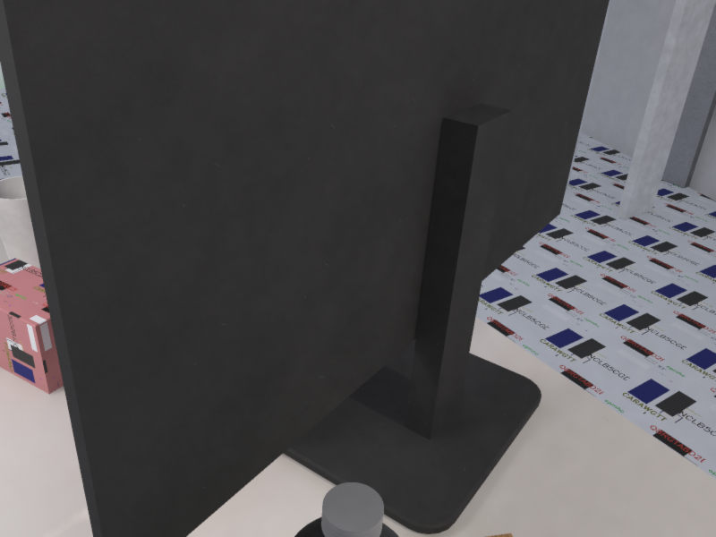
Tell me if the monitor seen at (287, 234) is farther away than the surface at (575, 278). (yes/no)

No.

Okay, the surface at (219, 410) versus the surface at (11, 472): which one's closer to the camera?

surface at (219, 410)

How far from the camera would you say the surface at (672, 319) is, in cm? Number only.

228.6

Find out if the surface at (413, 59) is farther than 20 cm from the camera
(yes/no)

Yes.

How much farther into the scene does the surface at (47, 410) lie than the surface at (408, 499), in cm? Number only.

7.4

